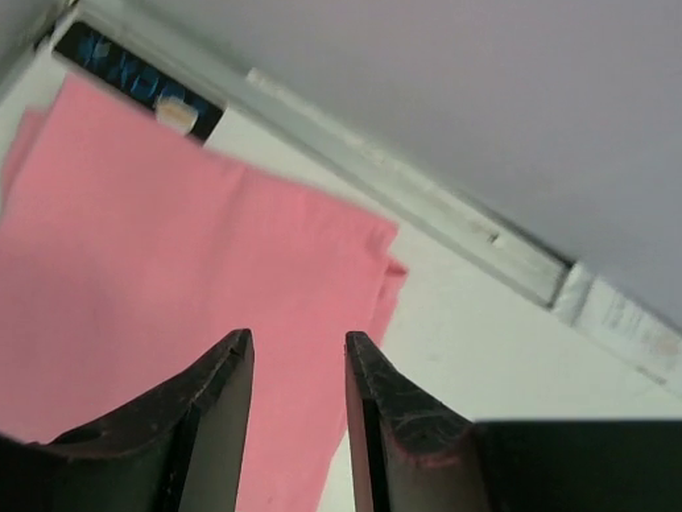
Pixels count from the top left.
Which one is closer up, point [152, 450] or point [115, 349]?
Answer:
Point [152, 450].
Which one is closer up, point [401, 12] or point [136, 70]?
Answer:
Point [401, 12].
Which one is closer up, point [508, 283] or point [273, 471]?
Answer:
Point [273, 471].
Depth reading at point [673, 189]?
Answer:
31.5 centimetres.
